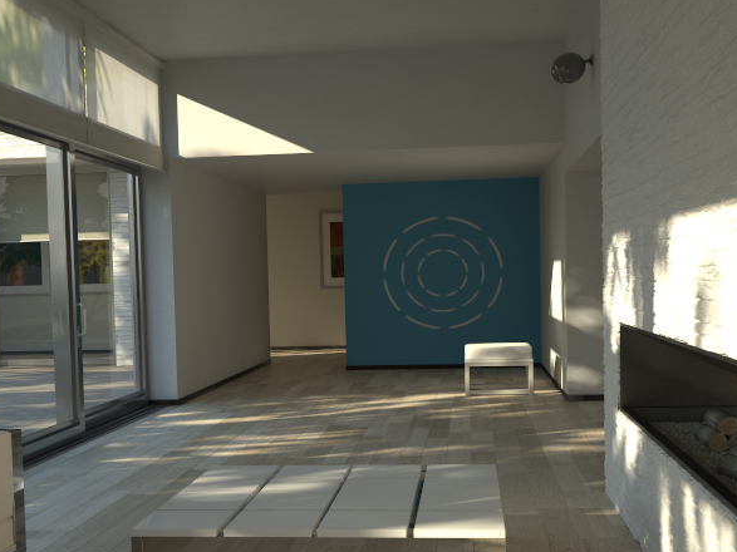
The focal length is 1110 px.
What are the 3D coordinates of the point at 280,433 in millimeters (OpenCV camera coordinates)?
(-633, 1134, 7942)

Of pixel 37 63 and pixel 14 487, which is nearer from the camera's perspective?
pixel 14 487

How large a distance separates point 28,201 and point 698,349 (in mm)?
5016

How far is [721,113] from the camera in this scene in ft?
9.83

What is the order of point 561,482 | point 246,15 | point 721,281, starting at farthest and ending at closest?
1. point 246,15
2. point 561,482
3. point 721,281

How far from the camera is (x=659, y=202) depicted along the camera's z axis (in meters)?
3.93

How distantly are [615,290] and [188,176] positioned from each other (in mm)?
6156

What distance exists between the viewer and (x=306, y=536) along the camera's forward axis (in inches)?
140

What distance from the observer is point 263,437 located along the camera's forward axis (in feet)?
25.5

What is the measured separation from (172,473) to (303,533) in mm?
2986

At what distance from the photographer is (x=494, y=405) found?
9.34 meters

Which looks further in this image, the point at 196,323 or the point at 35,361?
the point at 196,323

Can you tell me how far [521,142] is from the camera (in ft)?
31.5

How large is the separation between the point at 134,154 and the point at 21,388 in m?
2.69

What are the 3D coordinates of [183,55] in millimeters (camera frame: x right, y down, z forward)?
(-1594, -1895, 9672)

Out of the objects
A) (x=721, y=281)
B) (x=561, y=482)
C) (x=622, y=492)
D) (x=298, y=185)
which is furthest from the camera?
(x=298, y=185)

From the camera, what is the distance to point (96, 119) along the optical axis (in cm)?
808

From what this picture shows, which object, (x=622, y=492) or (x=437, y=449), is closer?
(x=622, y=492)

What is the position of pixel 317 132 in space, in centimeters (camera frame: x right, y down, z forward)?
(-45, -124, 974)

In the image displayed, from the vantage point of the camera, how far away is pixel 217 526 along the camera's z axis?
3618mm

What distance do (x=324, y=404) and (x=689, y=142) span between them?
21.7ft

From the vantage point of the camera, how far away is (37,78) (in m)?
6.98

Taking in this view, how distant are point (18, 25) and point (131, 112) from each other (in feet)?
7.40
